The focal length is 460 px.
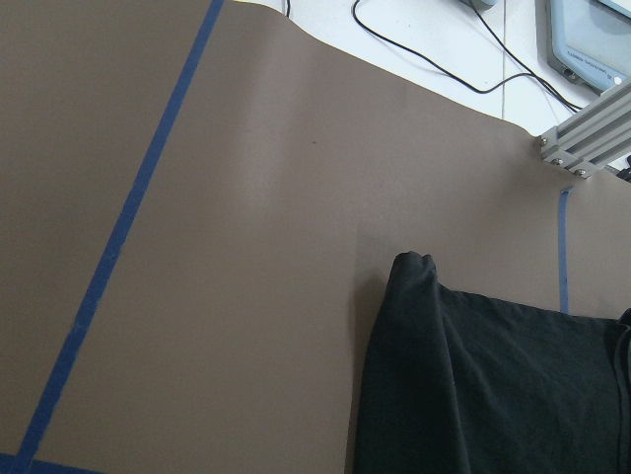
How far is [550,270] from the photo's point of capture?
452 mm

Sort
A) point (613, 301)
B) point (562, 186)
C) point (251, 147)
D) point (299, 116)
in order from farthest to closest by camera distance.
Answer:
point (562, 186)
point (613, 301)
point (299, 116)
point (251, 147)

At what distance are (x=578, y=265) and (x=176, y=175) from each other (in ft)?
1.309

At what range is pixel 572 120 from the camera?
1.543 feet

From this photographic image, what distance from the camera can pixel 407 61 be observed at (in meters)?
0.643

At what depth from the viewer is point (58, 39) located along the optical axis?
35.5 centimetres

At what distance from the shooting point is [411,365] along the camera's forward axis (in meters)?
0.347

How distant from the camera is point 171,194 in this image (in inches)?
13.49

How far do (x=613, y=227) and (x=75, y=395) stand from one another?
53.9 centimetres

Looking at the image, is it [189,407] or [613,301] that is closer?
[189,407]

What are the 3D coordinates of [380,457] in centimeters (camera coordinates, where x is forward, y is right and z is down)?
(32.7, 4.6, 15.5)

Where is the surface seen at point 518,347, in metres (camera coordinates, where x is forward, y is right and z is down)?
(0.401, 0.177, 0.094)

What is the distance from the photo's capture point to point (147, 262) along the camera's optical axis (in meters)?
0.320

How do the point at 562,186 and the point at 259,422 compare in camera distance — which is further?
the point at 562,186

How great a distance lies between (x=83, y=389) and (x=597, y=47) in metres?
0.898

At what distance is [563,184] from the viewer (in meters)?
0.500

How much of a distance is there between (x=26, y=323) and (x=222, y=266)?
0.127 metres

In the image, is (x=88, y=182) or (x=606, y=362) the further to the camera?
(x=606, y=362)

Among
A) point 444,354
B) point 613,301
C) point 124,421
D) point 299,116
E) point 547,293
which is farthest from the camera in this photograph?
point 613,301

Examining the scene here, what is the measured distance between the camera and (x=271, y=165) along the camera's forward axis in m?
0.381

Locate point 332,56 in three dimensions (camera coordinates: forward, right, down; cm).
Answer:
(44.8, 1.6, -17.8)

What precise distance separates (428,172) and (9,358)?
1.186ft

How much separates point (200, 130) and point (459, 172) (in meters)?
0.251
